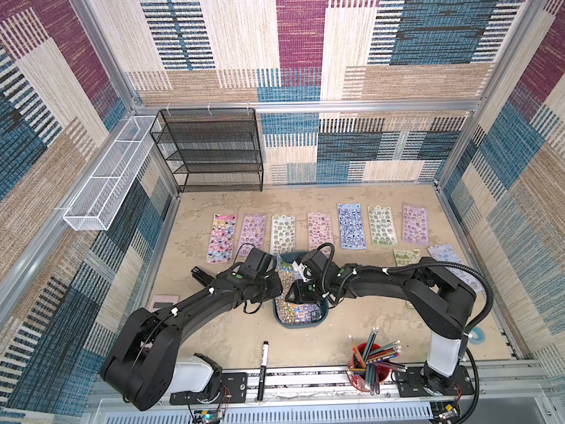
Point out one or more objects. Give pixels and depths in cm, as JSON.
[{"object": "aluminium base rail", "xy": [293, 389], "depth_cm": 75.7}, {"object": "red pencil cup", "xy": [369, 366], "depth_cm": 72.5}, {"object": "white wire mesh basket", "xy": [99, 200], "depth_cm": 72.8}, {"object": "black wire shelf rack", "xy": [202, 150], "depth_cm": 112.1}]
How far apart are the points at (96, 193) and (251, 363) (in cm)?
63.1
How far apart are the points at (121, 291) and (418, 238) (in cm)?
104.0
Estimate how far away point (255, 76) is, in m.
0.889
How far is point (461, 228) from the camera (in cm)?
113.0
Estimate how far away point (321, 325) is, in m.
0.855
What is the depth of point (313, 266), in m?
0.742
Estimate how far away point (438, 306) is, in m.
0.487
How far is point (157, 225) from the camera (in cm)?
112.8
